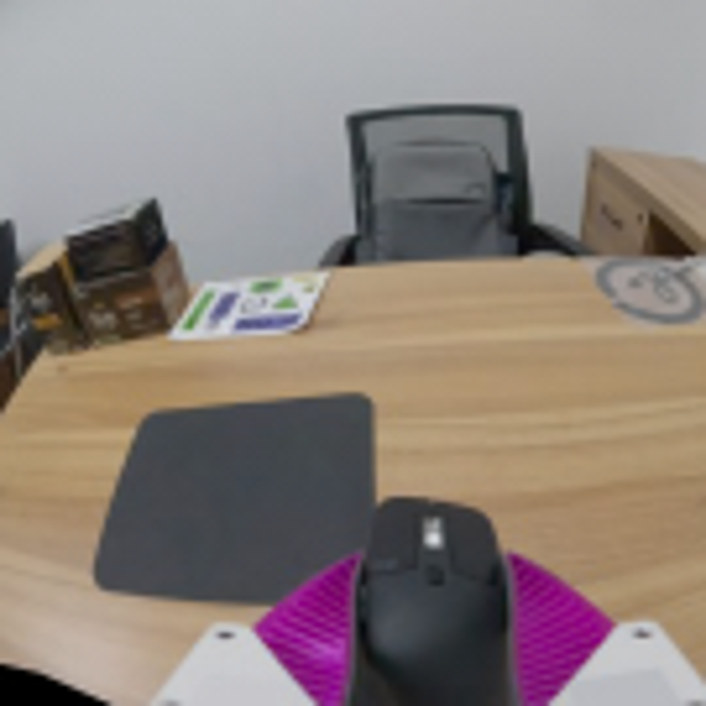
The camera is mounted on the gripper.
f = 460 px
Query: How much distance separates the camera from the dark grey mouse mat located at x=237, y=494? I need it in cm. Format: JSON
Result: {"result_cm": 36.8}
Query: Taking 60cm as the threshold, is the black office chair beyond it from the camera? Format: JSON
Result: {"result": true}
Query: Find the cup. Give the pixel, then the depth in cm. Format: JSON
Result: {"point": null, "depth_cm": null}
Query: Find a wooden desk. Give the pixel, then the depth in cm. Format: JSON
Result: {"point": [541, 436], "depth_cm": 36.6}
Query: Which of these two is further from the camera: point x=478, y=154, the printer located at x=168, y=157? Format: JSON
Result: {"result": null}
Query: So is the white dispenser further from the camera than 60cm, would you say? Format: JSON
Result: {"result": null}
